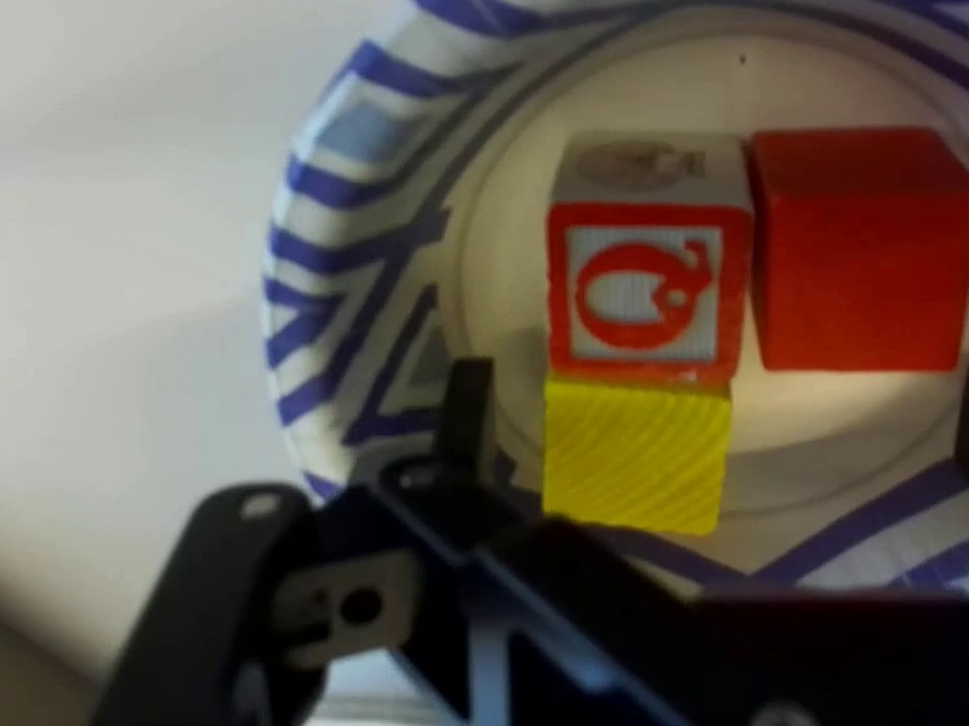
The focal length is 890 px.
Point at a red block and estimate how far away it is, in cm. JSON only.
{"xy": [862, 253], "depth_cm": 13.3}
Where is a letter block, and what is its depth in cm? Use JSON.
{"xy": [648, 266], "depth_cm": 13.2}
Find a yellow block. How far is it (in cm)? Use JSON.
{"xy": [638, 455], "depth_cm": 14.6}
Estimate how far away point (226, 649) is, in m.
0.086
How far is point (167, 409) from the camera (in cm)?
18.7
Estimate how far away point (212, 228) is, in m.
0.166
